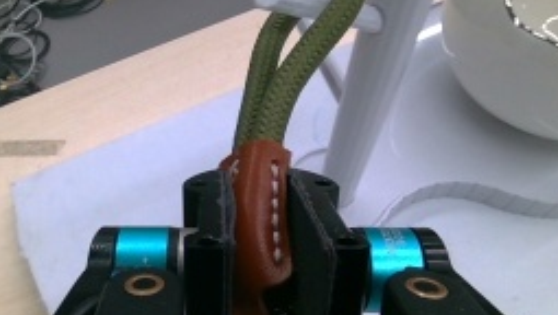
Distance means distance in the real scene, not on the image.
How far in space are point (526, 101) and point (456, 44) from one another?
0.147 ft

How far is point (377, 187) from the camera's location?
0.877ft

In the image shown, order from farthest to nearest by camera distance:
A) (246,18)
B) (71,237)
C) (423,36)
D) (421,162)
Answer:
(246,18), (423,36), (421,162), (71,237)

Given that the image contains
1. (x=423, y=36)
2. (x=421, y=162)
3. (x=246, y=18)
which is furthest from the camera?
(x=246, y=18)

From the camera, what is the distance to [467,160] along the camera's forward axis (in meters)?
0.280

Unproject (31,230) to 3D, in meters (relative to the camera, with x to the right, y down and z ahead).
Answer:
(-0.140, 0.041, 0.251)

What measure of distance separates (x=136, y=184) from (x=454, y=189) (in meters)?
0.179

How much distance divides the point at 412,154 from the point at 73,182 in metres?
0.197

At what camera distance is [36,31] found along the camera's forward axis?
1234mm

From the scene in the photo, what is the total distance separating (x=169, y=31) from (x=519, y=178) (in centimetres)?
115.2

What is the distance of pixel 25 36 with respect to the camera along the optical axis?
1212 mm

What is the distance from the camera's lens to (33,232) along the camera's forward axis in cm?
25.1

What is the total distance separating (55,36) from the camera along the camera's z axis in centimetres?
124.3

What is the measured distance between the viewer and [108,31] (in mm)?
1270

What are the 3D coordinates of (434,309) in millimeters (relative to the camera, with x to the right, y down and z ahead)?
(21, 21, 67)

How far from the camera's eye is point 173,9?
1.332 metres

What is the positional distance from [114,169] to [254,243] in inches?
8.33

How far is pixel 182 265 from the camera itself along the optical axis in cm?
7.6

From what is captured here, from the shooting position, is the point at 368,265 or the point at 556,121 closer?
the point at 368,265

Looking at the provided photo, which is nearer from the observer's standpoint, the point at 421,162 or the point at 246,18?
the point at 421,162

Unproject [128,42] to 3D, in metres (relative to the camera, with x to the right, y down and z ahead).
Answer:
(-0.407, -0.309, 1.252)

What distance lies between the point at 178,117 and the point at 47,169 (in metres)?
0.088

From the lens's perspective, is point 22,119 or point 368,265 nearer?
point 368,265
